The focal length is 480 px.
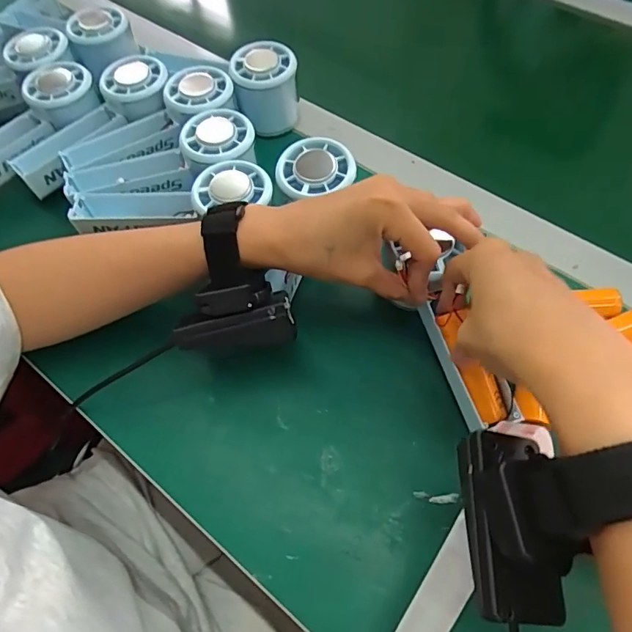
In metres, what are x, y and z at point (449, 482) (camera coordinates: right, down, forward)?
(0.082, 0.102, 0.292)

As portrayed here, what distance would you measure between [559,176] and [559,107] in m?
0.194

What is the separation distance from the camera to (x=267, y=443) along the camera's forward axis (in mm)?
312

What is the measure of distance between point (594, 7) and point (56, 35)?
0.566 meters

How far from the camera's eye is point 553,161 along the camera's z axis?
1115 mm

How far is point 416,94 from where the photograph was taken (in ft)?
3.622

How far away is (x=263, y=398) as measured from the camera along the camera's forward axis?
32.4cm

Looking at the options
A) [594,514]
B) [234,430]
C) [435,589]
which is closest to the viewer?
[594,514]

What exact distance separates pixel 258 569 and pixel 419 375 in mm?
156

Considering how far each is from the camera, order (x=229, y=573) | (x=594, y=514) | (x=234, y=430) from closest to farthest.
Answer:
(x=594, y=514) < (x=234, y=430) < (x=229, y=573)

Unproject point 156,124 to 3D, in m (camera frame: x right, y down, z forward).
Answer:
(-0.138, -0.166, 0.412)

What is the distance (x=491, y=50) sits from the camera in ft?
2.993

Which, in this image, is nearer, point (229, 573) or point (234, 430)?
point (234, 430)

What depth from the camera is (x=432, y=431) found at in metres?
0.306

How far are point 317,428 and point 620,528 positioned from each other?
0.190 meters

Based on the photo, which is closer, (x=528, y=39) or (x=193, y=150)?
(x=193, y=150)

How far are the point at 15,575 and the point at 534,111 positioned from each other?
45.84 inches

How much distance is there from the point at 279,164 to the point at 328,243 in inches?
4.41

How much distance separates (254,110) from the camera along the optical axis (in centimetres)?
41.9

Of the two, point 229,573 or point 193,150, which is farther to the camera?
point 229,573

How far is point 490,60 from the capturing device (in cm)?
94.0

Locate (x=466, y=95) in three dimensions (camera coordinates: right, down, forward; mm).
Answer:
(335, -489, 1058)

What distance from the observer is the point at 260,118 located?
1.399 ft
